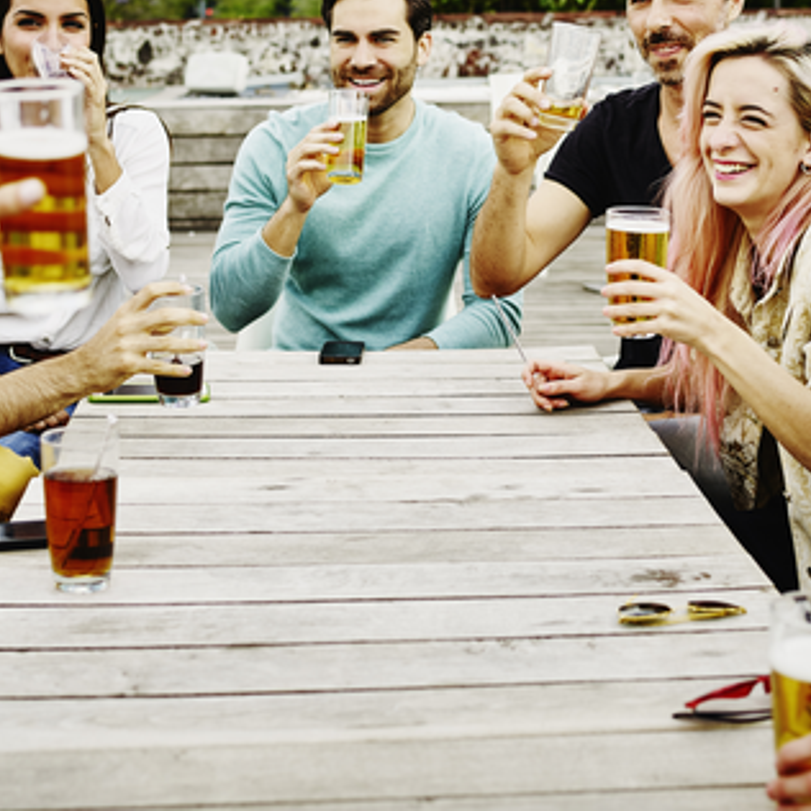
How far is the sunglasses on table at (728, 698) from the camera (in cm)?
118.7
